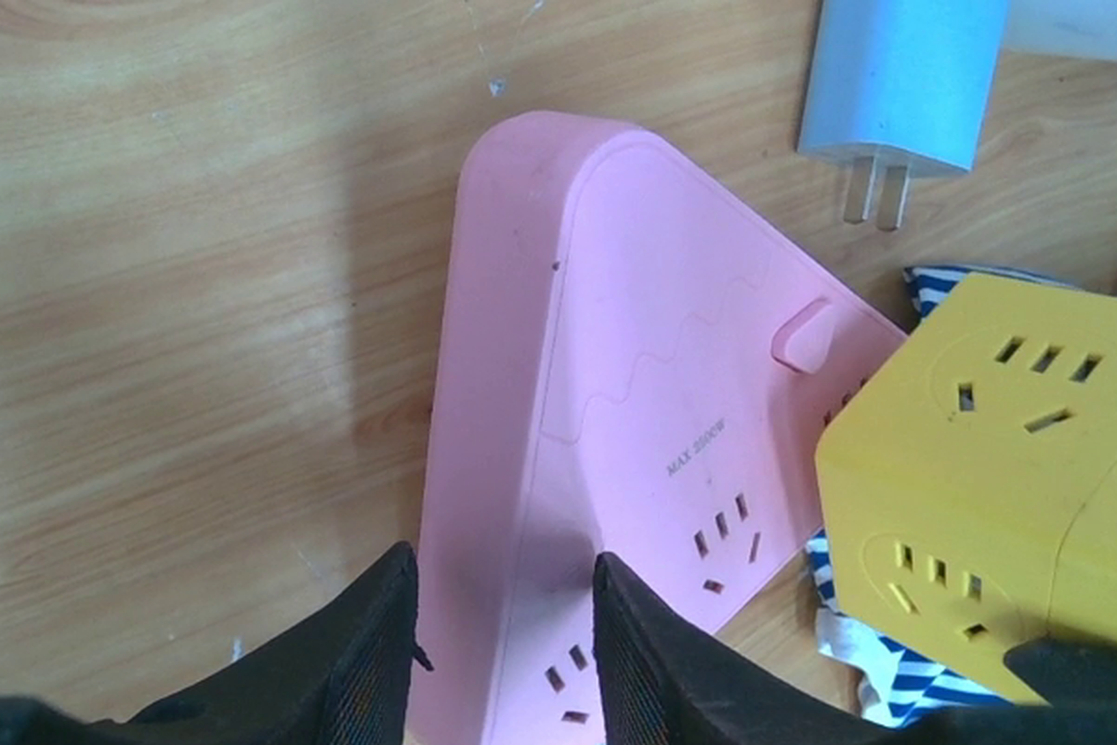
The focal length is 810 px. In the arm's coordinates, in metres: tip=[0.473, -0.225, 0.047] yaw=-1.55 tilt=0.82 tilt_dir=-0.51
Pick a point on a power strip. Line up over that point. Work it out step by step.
Power strip: pixel (662, 352)
Going straight down, the gripper lands at: (501, 553)
Error right in the image ≈ 0.023 m
Error up in the image ≈ 0.038 m
Image right, in the arm's axes = (cos(yaw), sin(yaw)) = (cos(-1.55), sin(-1.55)) = (0.021, -1.000)
Image up, in the arm's axes = (-sin(yaw), cos(yaw)) = (1.000, 0.021)
Move = error right * image right + error up * image up = 0.023 * (0.021, -1.000) + 0.038 * (1.000, 0.021) = (0.038, -0.022) m
Goal = tip + move = (0.473, -0.225) + (0.038, -0.022) = (0.511, -0.247) m
Length of the move = sqrt(0.038^2 + (-0.022)^2) = 0.044 m
Lined up to begin with (within 0.02 m)? 0.044 >= 0.02, so no
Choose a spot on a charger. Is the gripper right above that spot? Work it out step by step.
Charger: pixel (904, 51)
Going straight down, the gripper lands at: (501, 553)
Error right in the image ≈ 0.100 m
Error up in the image ≈ 0.102 m
Image right, in the arm's axes = (cos(yaw), sin(yaw)) = (cos(-1.55), sin(-1.55)) = (0.021, -1.000)
Image up, in the arm's axes = (-sin(yaw), cos(yaw)) = (1.000, 0.021)
Move = error right * image right + error up * image up = 0.100 * (0.021, -1.000) + 0.102 * (1.000, 0.021) = (0.104, -0.098) m
Goal = tip + move = (0.473, -0.225) + (0.104, -0.098) = (0.577, -0.323) m
Length of the move = sqrt(0.104^2 + (-0.098)^2) = 0.143 m
Lined up (within 0.02 m)? 0.143 >= 0.02, so no
